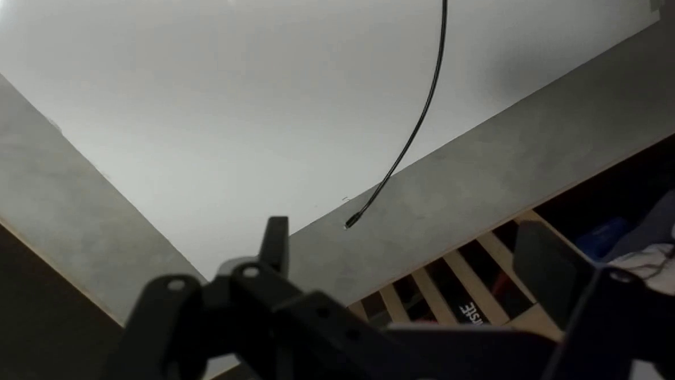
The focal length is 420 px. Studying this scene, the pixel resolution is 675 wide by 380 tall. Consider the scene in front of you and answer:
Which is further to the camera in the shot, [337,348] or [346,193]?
[346,193]

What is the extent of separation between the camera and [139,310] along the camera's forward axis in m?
0.10

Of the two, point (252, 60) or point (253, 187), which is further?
point (253, 187)

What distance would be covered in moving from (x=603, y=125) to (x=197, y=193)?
49.7 centimetres

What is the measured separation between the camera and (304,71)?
1.395 feet

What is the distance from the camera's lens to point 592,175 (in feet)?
1.84

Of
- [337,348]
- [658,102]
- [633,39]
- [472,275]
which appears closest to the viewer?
[337,348]

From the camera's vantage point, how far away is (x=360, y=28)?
0.41 metres

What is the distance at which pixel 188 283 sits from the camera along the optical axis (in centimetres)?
10.8

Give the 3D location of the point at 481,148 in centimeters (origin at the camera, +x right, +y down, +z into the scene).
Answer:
(17.3, -5.0, 50.9)

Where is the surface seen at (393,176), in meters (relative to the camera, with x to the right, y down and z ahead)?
(0.067, -0.016, 0.505)

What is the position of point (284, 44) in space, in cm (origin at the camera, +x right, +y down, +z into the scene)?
(-5.3, -14.3, 40.9)

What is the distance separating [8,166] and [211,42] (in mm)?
244

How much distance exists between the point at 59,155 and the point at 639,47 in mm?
642

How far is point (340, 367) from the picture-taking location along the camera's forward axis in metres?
0.08

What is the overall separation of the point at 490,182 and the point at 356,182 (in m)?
0.17

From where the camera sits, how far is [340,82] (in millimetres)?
437

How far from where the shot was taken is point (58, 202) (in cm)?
44.5

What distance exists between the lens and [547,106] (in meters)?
0.50

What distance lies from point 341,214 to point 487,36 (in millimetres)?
255

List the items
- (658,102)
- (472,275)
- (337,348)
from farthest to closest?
(472,275)
(658,102)
(337,348)

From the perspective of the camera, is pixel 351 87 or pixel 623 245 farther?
pixel 623 245

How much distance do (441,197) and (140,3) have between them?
0.39 m
